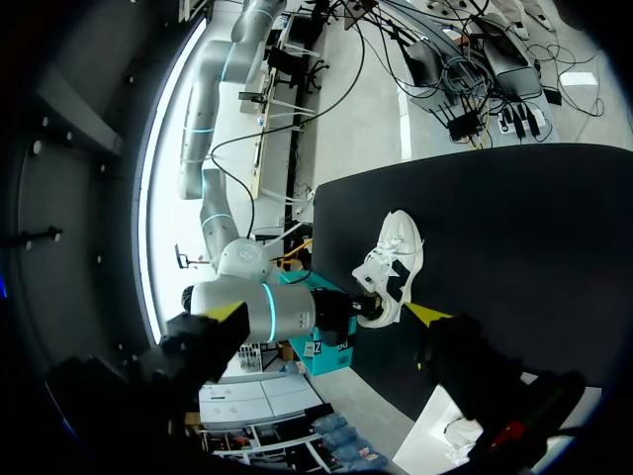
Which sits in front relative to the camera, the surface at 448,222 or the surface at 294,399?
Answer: surface at 448,222
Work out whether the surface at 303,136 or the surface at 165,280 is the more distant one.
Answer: surface at 303,136
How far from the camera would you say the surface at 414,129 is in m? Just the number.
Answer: 1.27
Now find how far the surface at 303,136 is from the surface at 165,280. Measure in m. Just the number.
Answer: 3.30
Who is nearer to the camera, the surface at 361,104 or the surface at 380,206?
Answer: surface at 380,206
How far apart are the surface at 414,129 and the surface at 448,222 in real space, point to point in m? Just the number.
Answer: 1.22
